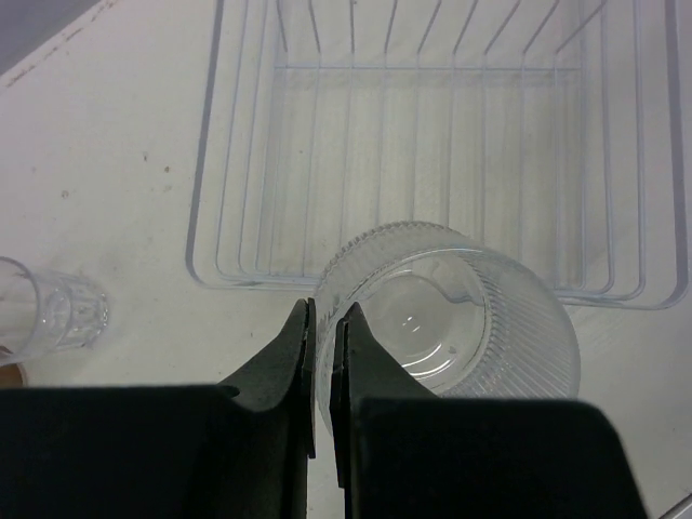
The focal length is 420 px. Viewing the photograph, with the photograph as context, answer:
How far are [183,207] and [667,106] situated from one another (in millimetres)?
448

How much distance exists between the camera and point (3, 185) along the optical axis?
42.5 cm

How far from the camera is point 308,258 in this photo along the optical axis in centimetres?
38.1

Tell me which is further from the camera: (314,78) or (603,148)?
(314,78)

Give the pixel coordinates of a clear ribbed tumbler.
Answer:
(458, 315)

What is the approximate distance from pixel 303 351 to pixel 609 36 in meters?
0.439

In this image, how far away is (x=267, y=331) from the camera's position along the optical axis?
37.6 centimetres

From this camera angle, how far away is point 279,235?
1.269ft

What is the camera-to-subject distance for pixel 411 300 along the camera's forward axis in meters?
0.187

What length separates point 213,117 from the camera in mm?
410

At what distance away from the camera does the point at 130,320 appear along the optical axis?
1.285ft

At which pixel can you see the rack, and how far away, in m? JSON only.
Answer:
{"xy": [433, 142], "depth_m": 0.383}

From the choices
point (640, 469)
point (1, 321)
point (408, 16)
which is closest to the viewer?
point (640, 469)

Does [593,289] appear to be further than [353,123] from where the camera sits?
No

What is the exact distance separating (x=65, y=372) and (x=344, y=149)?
1.097 feet

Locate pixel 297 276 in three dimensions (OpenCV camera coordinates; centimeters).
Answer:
(-5.0, 1.2, 38.0)

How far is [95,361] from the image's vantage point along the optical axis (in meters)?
0.389

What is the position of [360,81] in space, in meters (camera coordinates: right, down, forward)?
(0.007, -0.172, 0.398)

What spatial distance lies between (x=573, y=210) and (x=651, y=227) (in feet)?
0.214
